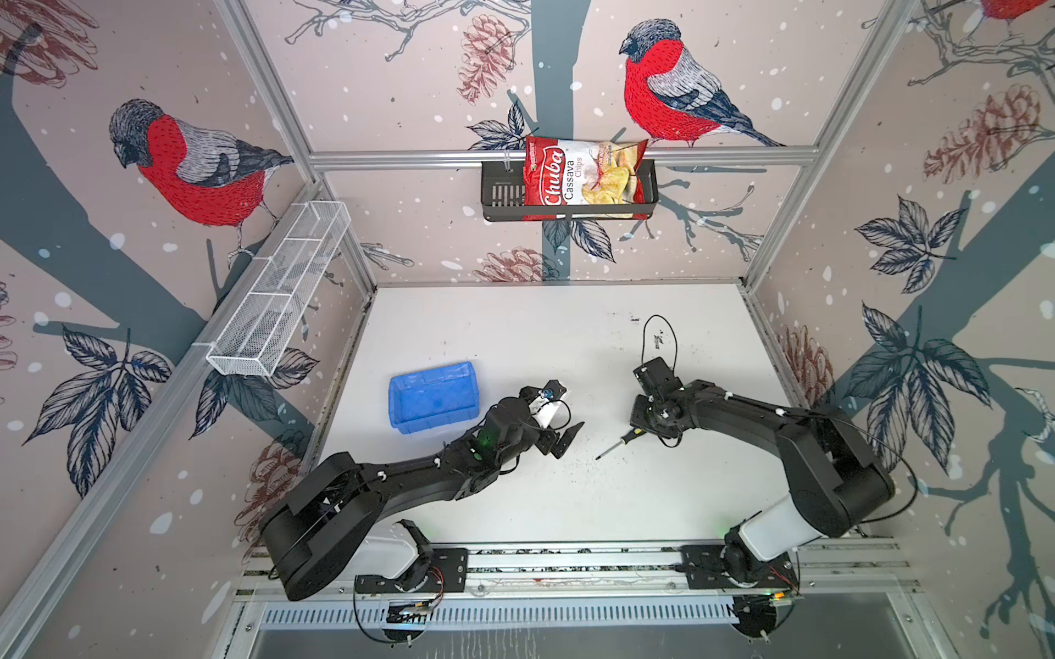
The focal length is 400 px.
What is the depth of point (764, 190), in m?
1.037
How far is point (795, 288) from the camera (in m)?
1.057
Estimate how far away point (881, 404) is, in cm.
79.8
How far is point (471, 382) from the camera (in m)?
0.962
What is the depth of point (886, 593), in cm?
72.9
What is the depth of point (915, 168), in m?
0.699
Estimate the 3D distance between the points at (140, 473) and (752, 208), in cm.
132.8
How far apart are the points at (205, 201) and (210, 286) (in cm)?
14.6
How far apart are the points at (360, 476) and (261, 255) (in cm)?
55.6
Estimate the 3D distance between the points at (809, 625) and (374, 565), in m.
0.748
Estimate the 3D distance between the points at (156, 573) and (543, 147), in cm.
98.5
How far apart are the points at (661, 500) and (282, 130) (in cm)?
113.4
